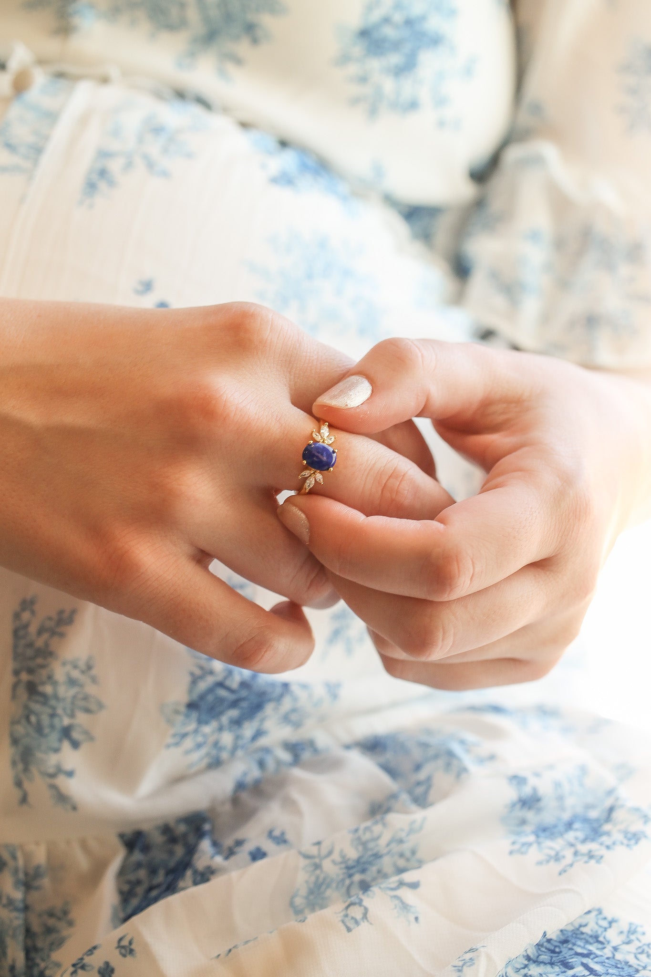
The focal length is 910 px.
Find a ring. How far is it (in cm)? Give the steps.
Position in the image: (317, 457)
Edges: (305, 494), (327, 422)
Apparent span = √((327 - 305)² + (494 - 422)²) = 75 px
Real span ≈ 1.8 cm
Distance = focal length · real span / apparent span = 910 · 1.8 / 75 = 21.8 cm
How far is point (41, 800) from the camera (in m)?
0.253
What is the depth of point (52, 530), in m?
0.220
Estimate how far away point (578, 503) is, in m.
0.228
